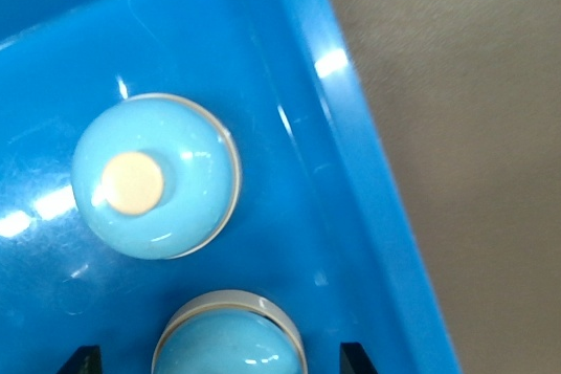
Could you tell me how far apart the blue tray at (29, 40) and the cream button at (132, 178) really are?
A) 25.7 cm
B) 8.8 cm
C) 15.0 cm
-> B) 8.8 cm
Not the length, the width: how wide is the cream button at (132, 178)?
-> 1.9 cm
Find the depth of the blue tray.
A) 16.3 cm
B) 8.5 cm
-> A) 16.3 cm
